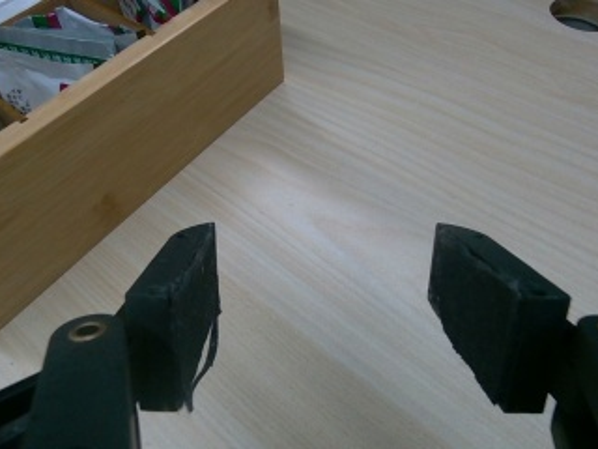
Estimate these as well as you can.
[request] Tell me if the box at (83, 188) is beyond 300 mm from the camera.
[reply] No
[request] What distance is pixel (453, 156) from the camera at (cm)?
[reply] Approximately 24.0 cm
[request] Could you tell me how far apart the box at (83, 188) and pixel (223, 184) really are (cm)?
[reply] Approximately 7.4 cm
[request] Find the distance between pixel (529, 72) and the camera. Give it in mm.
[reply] Approximately 279 mm
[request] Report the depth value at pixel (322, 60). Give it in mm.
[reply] Approximately 292 mm
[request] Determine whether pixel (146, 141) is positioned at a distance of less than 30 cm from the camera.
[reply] Yes
